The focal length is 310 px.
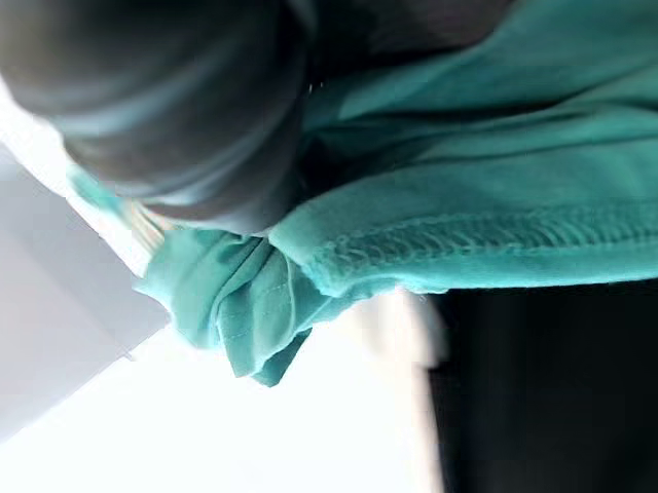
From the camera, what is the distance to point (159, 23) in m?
0.05

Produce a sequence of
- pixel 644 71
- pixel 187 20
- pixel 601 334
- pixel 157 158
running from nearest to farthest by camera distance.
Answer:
pixel 187 20 < pixel 157 158 < pixel 644 71 < pixel 601 334

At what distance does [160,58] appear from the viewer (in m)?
0.05

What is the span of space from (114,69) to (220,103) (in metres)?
0.02

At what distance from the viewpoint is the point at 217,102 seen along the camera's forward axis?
0.06 m

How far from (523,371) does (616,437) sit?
66mm

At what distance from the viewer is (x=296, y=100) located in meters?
0.08

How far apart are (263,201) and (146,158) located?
3.3cm

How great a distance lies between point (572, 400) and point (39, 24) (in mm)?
243

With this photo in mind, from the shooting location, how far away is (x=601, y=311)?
134 mm

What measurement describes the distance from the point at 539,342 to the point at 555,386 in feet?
0.16

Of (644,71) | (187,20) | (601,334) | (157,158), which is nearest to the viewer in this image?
(187,20)

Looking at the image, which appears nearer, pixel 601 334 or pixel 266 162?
pixel 266 162

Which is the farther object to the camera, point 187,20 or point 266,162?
point 266,162

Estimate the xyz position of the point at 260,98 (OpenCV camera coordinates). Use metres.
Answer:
(-0.013, -0.036, 0.069)

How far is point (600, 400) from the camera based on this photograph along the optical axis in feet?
0.44

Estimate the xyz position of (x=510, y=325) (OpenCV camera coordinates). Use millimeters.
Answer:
(95, 33, 156)

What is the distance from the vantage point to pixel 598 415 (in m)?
0.14

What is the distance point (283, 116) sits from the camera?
0.249 feet

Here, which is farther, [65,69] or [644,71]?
[644,71]

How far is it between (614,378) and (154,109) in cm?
18.9

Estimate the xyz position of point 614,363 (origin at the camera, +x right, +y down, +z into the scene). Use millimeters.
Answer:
(124, 44, 130)

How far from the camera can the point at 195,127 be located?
0.218ft
